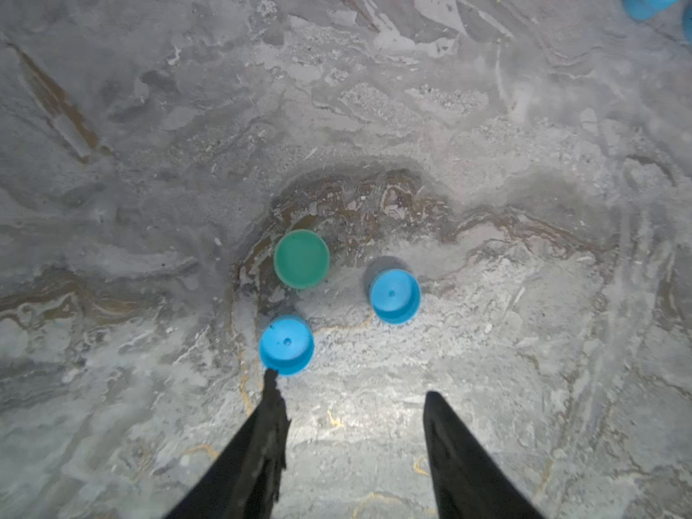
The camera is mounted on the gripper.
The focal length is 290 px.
Determine whether the blue cap at x=287, y=341 is narrower than 2 inches.
(1) No
(2) Yes
=> 2
Say the depth of the blue cap at x=287, y=341.
(1) 5.5 inches
(2) 3.8 inches
(3) 11.9 inches
(4) 8.1 inches
=> 1
At what distance from the camera does the teal round plastic cap at x=301, y=253 appear?
(1) 2.6 inches
(2) 5.6 inches
=> 2
